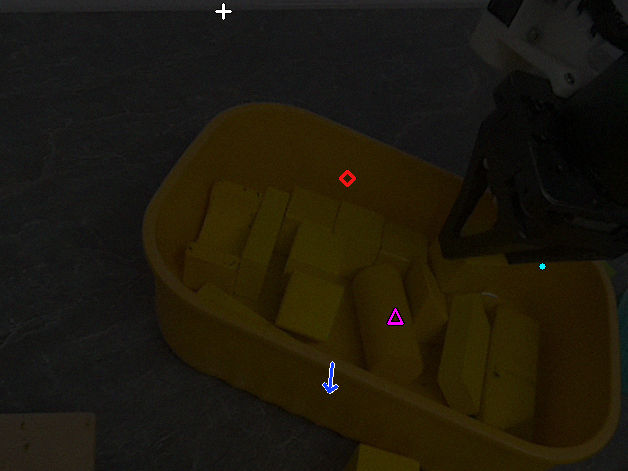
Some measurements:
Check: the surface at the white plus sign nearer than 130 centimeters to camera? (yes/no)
Yes
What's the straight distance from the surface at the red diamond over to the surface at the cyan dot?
13.0 centimeters
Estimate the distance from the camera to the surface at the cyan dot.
39.6 centimeters
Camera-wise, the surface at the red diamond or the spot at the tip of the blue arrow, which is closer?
The spot at the tip of the blue arrow
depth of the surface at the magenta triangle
36.2 centimeters
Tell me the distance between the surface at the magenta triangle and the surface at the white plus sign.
33.6 centimeters
